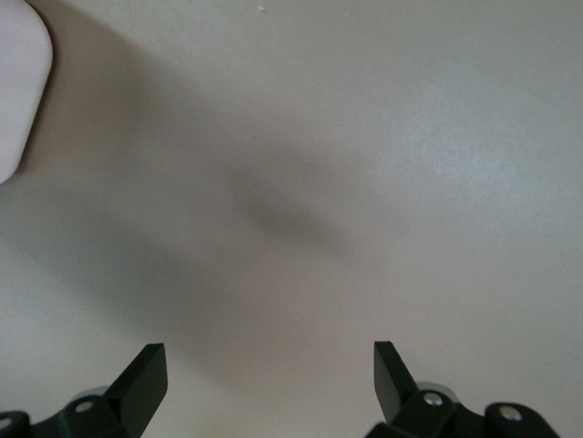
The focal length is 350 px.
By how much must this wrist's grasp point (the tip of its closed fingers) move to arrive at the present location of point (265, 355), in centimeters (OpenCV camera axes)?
(-1.9, 8.3, 20.8)

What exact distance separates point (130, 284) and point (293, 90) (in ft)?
0.88

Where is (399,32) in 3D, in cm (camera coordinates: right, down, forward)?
(8.7, -15.5, 28.9)

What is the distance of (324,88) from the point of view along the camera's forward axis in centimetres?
30.8

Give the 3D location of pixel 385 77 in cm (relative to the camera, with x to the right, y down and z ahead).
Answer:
(7.8, -12.1, 29.8)

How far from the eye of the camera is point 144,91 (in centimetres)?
33.9

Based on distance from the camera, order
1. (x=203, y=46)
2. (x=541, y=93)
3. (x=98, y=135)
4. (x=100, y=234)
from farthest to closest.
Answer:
(x=100, y=234) > (x=98, y=135) > (x=203, y=46) > (x=541, y=93)

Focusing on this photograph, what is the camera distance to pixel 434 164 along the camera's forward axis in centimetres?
30.4

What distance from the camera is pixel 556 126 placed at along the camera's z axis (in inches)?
11.09

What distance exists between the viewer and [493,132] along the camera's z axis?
29.1 cm

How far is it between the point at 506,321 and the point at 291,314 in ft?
0.66

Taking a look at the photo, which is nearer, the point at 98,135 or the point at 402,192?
the point at 402,192

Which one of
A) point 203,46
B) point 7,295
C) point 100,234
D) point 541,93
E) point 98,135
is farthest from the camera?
point 7,295

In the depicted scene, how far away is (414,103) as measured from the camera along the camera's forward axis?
0.30m

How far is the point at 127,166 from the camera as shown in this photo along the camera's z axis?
35.8 centimetres

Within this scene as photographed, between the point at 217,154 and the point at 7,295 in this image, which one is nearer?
the point at 217,154

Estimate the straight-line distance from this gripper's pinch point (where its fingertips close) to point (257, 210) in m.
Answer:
0.19

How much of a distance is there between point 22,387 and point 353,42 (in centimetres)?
56.0

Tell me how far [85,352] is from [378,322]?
345 mm

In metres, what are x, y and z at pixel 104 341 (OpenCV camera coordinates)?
(-0.221, 0.141, 0.408)

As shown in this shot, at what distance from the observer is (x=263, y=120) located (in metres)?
0.32

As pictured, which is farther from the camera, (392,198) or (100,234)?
(100,234)

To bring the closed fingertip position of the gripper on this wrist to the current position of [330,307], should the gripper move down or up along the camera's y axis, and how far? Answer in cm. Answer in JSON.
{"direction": "down", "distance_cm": 2.5}

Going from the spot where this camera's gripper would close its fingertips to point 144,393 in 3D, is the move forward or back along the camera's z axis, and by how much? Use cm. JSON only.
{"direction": "back", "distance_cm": 3.7}

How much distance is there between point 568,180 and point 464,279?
117 millimetres

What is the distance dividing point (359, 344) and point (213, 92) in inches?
11.03

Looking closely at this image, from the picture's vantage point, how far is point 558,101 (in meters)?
0.28
